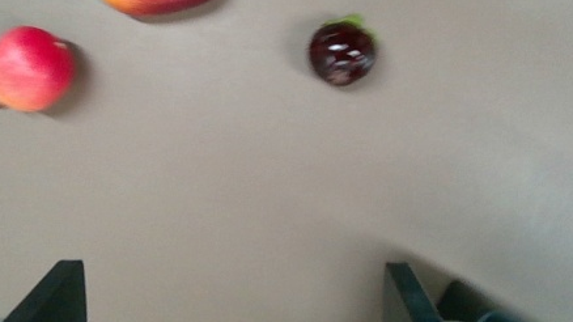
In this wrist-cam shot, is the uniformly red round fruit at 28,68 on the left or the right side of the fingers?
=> left
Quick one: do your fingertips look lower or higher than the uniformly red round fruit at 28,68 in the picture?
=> lower
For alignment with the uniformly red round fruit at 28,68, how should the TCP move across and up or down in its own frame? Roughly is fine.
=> left by 20 cm, up by 6 cm
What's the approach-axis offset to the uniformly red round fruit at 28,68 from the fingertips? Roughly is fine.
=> approx. 29 cm
